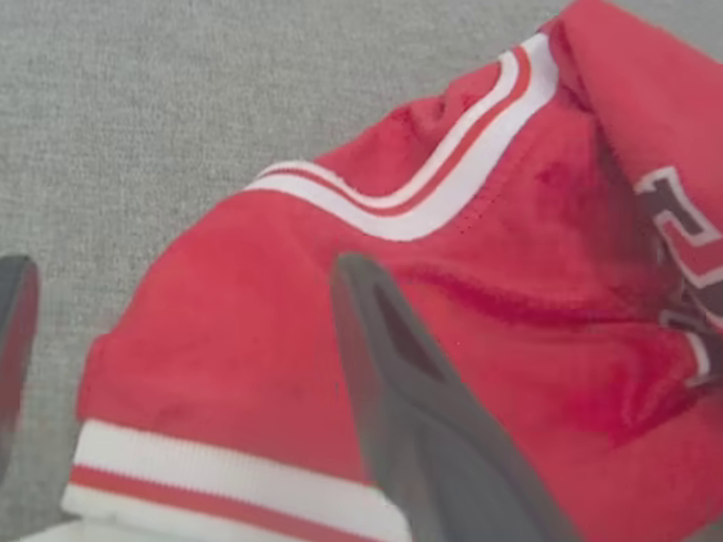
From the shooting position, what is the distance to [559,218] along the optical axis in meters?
0.199

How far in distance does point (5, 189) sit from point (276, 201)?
0.075 metres

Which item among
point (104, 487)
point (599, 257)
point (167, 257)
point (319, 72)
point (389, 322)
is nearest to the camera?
point (389, 322)

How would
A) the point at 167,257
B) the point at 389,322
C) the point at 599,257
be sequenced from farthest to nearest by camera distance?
the point at 599,257, the point at 167,257, the point at 389,322

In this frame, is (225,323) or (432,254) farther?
(432,254)

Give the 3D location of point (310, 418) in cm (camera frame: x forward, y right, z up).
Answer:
(14.7, -1.0, -2.8)

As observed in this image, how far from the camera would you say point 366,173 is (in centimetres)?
20.8

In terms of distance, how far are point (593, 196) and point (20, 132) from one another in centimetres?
15.5

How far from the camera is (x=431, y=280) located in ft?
0.602

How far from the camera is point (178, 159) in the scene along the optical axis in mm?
210

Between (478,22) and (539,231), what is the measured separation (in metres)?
0.131

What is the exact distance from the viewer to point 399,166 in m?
0.211

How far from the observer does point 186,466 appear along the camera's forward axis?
0.452 ft

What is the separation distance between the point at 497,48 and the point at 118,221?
0.539ft

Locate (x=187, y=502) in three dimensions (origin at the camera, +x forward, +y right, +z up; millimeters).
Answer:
(136, -32, -43)

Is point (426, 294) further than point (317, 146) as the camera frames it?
No

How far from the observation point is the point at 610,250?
20.0 centimetres

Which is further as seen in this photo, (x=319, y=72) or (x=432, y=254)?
(x=319, y=72)

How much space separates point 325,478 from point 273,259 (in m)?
0.046

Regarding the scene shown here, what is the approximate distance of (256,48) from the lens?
0.250 m

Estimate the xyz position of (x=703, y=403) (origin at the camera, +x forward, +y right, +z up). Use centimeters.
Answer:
(18.8, 7.6, -3.0)

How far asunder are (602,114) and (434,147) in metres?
0.042

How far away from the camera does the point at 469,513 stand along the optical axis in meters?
0.073
